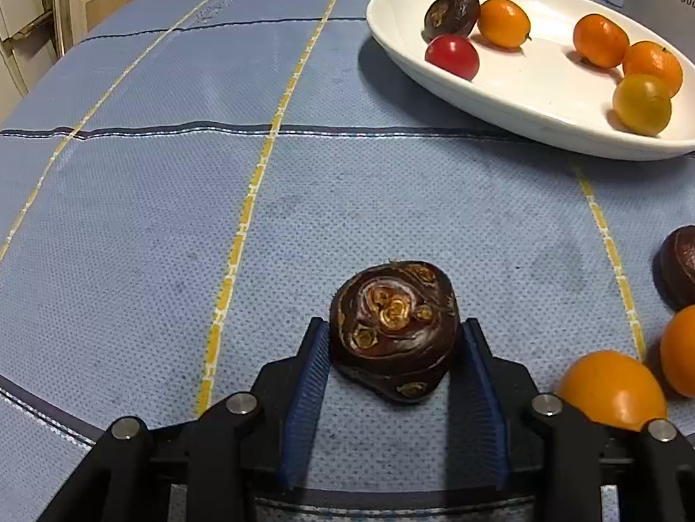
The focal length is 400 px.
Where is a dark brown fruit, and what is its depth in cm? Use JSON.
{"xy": [393, 315], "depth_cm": 11.0}
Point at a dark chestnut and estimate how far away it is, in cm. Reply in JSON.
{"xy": [454, 13], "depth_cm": 23.0}
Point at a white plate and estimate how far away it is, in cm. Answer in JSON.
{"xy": [532, 92], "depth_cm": 22.1}
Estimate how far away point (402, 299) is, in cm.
11.2
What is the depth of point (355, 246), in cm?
15.2
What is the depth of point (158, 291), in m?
0.135
